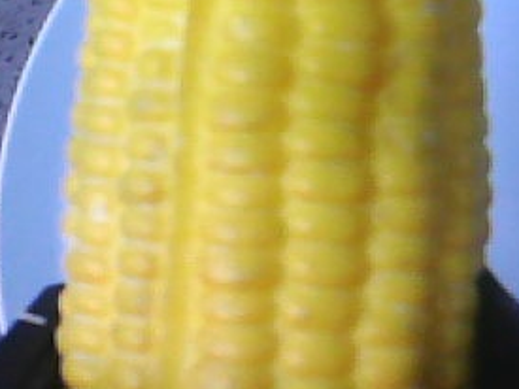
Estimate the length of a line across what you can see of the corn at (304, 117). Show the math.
Real size ≈ 4.2 cm
Endpoints: (74, 117), (485, 117)
Apparent size = 485 - 74 = 411 px
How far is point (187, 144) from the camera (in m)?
0.084
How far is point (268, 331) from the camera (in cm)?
7.9
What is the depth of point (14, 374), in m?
0.085
